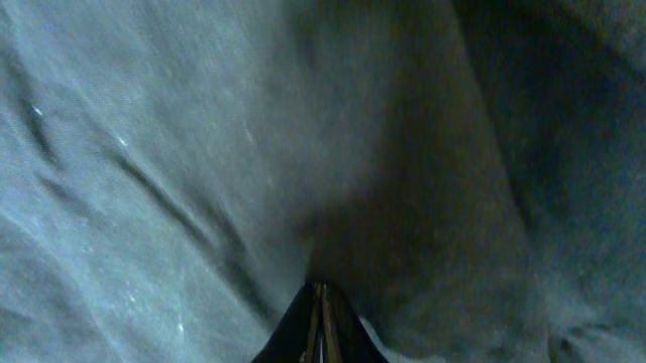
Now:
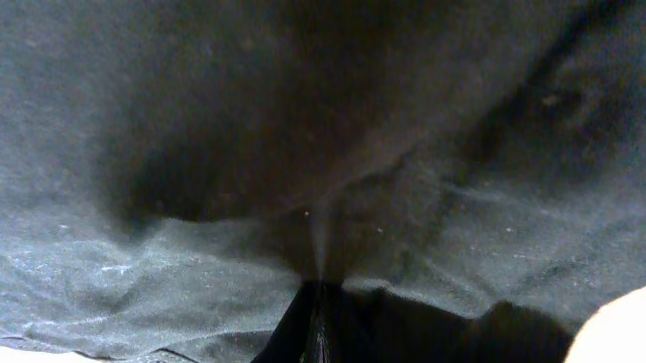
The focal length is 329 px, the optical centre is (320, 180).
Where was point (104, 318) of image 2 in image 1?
out of view
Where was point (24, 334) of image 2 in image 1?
out of view
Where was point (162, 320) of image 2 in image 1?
out of view
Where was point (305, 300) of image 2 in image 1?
on the gripper
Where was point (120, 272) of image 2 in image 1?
out of view
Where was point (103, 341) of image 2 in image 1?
out of view
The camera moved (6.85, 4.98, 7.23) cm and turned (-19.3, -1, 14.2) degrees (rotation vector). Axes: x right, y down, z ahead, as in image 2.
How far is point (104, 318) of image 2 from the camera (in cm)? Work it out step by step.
Same point in image 1: out of view, so can't triangulate
Depth by eye ≈ 13.3 cm
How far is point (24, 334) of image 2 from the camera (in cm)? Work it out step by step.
Same point in image 1: out of view, so can't triangulate
Depth by eye ≈ 14.2 cm
